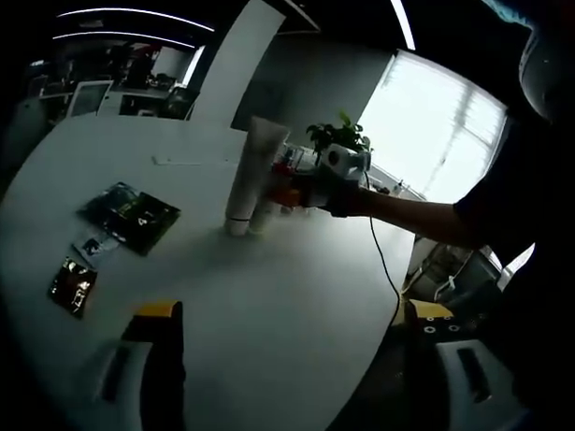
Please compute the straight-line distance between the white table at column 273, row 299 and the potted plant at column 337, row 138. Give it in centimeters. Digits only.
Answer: 95.9
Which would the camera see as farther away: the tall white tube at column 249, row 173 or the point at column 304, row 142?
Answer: point at column 304, row 142
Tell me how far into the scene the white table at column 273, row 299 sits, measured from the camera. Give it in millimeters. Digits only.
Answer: 241
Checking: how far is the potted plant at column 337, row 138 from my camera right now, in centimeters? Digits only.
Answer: 99.1
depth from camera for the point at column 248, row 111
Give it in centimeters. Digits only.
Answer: 340.5
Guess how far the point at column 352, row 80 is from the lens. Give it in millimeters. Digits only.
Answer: 2216
